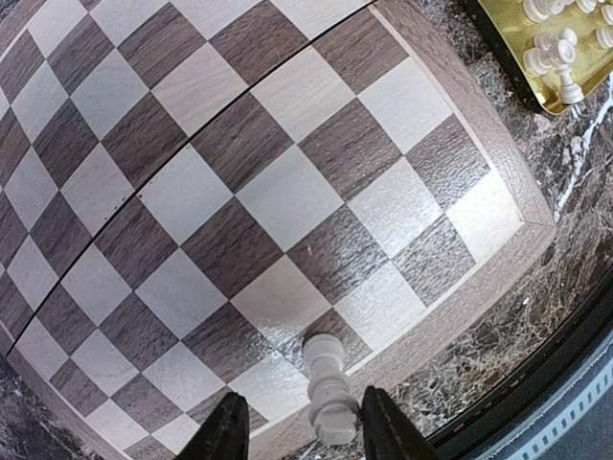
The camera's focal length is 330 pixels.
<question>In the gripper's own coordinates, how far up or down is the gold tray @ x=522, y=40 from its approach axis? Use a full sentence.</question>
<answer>For the arm to point straight at the gold tray @ x=522, y=40, its up/down shift in the gripper's own frame is 132 millimeters up.</answer>
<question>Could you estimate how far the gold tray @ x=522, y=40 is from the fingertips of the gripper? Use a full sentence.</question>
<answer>The Euclidean distance from the gripper fingertips to the gold tray @ x=522, y=40 is 212 millimeters.</answer>
